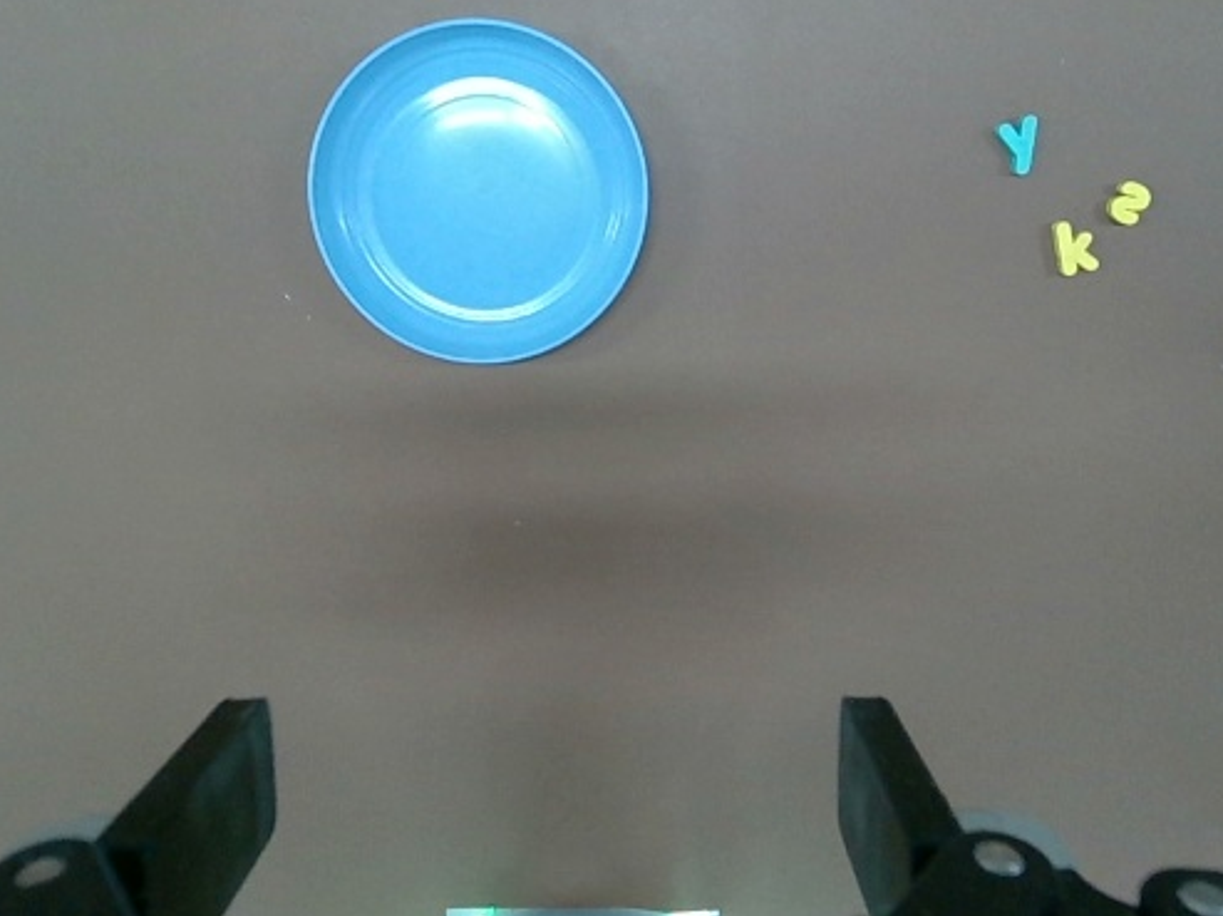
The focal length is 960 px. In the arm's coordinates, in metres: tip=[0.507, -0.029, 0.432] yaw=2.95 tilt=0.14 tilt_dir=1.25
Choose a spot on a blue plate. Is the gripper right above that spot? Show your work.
Blue plate: pixel (480, 189)
Spot straight below the gripper: (616, 297)
Offset right in the picture ~ -0.079 m
Offset up in the picture ~ 0.067 m
Picture right, in the arm's axes = (cos(yaw), sin(yaw)) = (cos(2.95), sin(2.95)) = (-0.982, 0.190)
Picture up, in the arm's axes = (-sin(yaw), cos(yaw)) = (-0.190, -0.982)
Move = offset right * picture right + offset up * picture up = -0.079 * (-0.982, 0.190) + 0.067 * (-0.190, -0.982) = (0.065, -0.081) m
Target = tip + move = (0.507, -0.029) + (0.065, -0.081) = (0.572, -0.110) m
Distance to move = sqrt(0.065**2 + (-0.081)**2) = 0.104 m
Lined up (within 0.02 m)? 0.104 >= 0.02, so no
